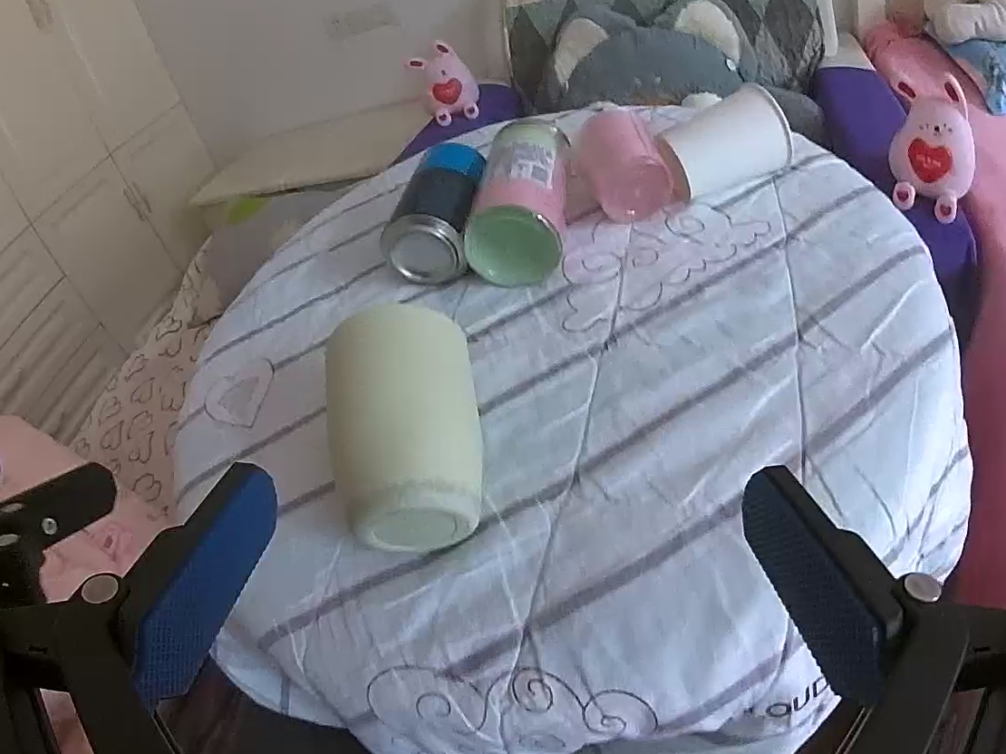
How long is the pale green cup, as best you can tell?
Roughly 4.8 in.
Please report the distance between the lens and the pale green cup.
Close to 9.2 in.
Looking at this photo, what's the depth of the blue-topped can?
14.9 in, roughly.
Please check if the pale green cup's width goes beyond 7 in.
nope
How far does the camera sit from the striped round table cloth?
Close to 10.3 in.
